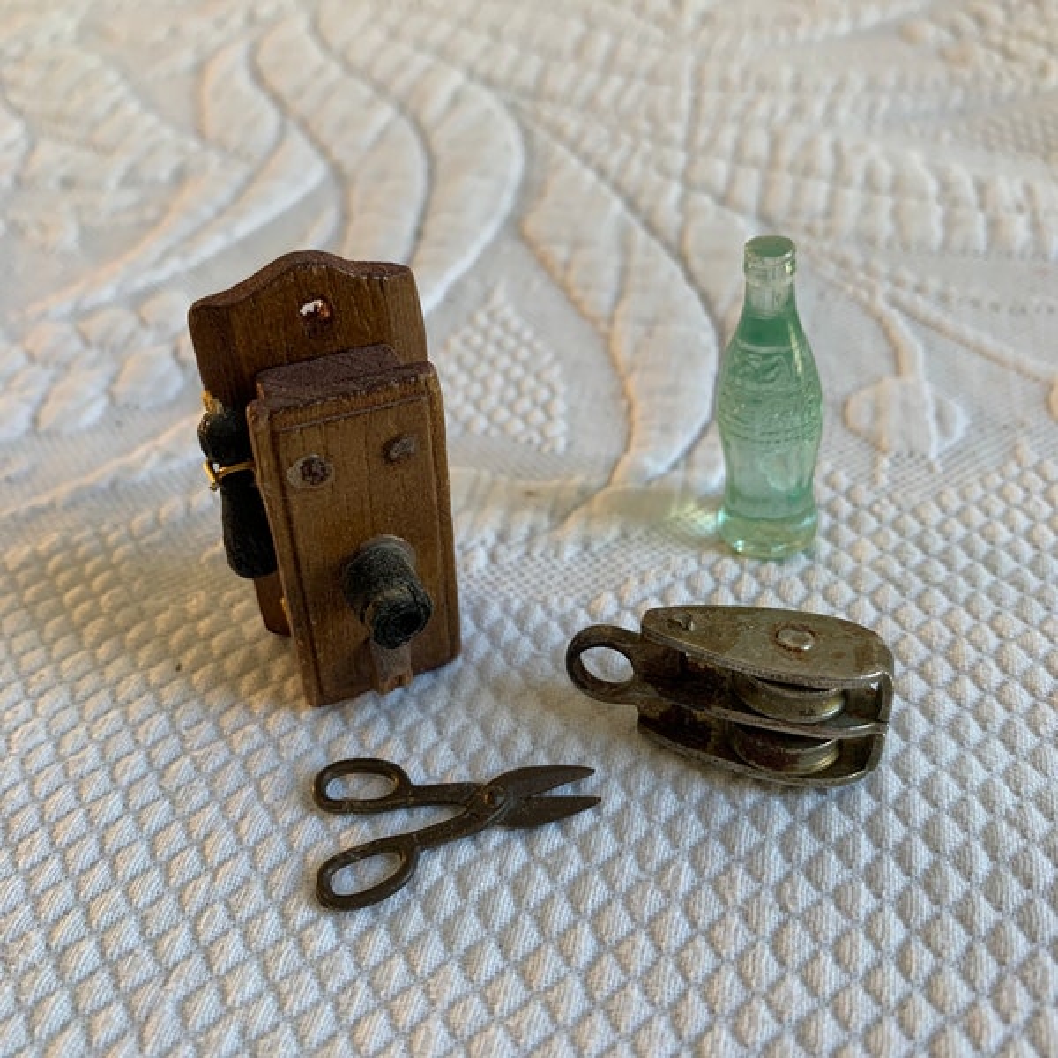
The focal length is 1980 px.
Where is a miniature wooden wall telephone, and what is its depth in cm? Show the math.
Location: (334, 468)
Endpoints: (288, 256), (379, 690)
Size in the image = sqrt((379 - 288)**2 + (690 - 256)**2) = 443 px
Actual size ~ 5.2 cm
Distance from the camera = focal length * actual size / size in the image = 1980 * 5.2 / 443 = 23.2 cm
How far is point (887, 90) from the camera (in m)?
0.35
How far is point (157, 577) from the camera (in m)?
0.27
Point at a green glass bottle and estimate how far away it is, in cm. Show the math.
Location: (769, 411)
Endpoints: (769, 235), (769, 556)
Size in the image = 556 - 235 = 321 px
Actual size ~ 4.3 cm
Distance from the camera = focal length * actual size / size in the image = 1980 * 4.3 / 321 = 26.5 cm
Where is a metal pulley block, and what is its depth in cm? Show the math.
Location: (750, 688)
Endpoints: (566, 653), (887, 716)
Size in the image = sqrt((887 - 566)**2 + (716 - 653)**2) = 327 px
Actual size ~ 3.8 cm
Distance from the camera = focal length * actual size / size in the image = 1980 * 3.8 / 327 = 23.0 cm
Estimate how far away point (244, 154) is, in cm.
35.2
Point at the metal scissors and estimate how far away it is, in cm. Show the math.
Location: (464, 796)
Endpoints: (323, 863), (591, 771)
Size in the image = sqrt((591 - 323)**2 + (863 - 771)**2) = 283 px
Actual size ~ 3.3 cm
Distance from the camera = focal length * actual size / size in the image = 1980 * 3.3 / 283 = 23.1 cm
